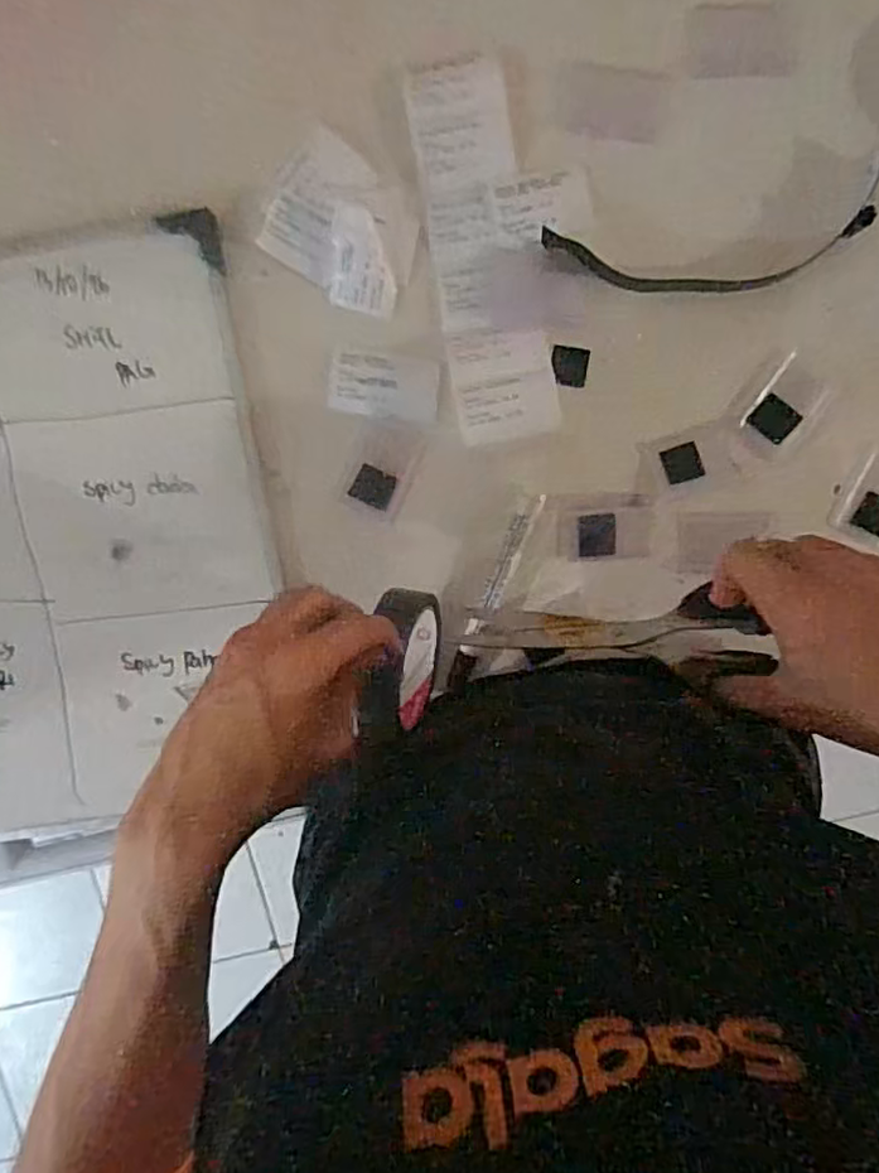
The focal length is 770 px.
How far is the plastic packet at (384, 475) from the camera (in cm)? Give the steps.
Endpoints: (402, 426), (371, 512)
True size: about 6.2 cm
Size in the image = sqrt((402 - 371)^2 + (512 - 426)^2) = 91 px
Depth = focal length * true size / size in the image = 770 * 6.2 / 91 = 52.5 cm
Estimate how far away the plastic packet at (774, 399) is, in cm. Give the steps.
Endpoints: (814, 368), (745, 449)
True size: about 7.0 cm
Size in the image = sqrt((814 - 745)^2 + (449 - 368)^2) = 106 px
Depth = focal length * true size / size in the image = 770 * 7.0 / 106 = 50.8 cm
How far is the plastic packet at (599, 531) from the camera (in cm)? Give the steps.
Endpoints: (556, 527), (652, 527)
True size: about 6.5 cm
Size in the image = 652 - 556 = 96 px
Depth = focal length * true size / size in the image = 770 * 6.5 / 96 = 52.1 cm
